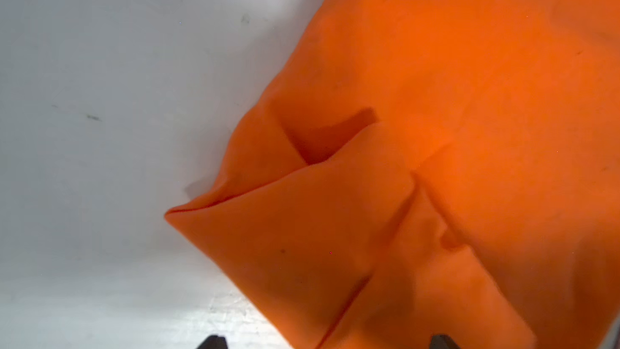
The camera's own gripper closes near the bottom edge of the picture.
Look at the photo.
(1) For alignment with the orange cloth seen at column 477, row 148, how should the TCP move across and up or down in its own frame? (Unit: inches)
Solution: Go 3.3in to the right and 1.3in up.
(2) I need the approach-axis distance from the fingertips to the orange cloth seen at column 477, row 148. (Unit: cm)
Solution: About 9.0cm along the axis.
